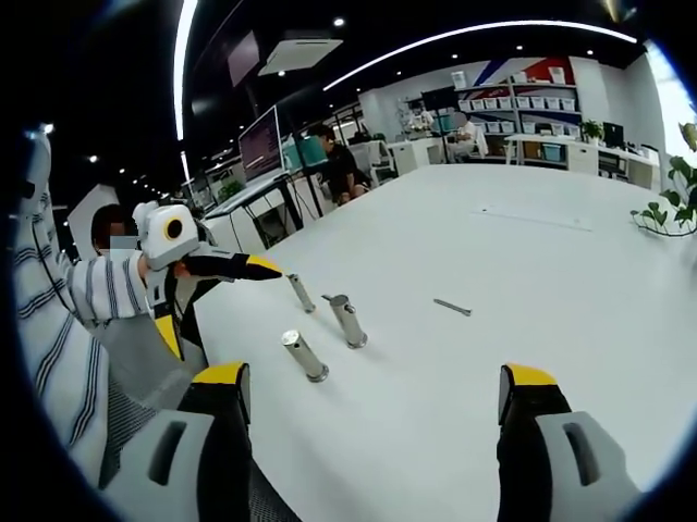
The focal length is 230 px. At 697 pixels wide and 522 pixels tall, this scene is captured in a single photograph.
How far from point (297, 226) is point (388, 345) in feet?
2.697

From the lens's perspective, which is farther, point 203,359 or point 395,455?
point 203,359

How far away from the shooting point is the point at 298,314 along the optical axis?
330 mm

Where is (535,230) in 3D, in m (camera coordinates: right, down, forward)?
(0.322, -0.068, 0.344)

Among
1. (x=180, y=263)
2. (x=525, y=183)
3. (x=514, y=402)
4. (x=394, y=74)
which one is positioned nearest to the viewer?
(x=514, y=402)

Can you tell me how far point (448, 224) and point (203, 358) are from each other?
0.529m

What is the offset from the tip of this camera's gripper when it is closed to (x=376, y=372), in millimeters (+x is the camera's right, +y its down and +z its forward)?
(9, 45, 90)

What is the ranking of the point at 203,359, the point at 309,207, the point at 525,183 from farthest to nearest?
1. the point at 309,207
2. the point at 525,183
3. the point at 203,359

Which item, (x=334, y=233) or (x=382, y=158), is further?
(x=382, y=158)

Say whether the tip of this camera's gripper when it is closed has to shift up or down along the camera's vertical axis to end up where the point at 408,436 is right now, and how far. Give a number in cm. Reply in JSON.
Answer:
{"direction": "down", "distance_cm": 7.7}

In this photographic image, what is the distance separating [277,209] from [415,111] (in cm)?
446.0

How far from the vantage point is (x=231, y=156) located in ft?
13.939

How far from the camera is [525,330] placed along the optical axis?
0.643 feet

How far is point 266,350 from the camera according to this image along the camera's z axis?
27.9 centimetres

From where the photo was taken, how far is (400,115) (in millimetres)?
4843

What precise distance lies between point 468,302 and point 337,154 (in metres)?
2.103

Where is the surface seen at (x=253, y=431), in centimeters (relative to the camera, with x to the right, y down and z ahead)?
(-11.5, 17.2, 17.4)

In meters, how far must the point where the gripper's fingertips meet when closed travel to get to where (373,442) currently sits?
0.089

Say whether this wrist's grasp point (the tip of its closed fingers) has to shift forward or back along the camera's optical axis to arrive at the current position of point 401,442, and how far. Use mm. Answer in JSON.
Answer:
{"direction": "forward", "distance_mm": 20}

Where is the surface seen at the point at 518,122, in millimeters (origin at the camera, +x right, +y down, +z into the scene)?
(3326, -3083, 3390)

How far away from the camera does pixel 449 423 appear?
14.8 cm

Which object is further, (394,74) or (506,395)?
(394,74)

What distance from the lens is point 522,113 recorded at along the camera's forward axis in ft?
10.527

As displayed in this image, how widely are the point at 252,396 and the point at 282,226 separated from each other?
231.9cm

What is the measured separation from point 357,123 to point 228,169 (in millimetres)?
3287

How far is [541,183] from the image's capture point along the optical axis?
540 mm

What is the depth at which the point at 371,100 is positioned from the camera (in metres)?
4.804
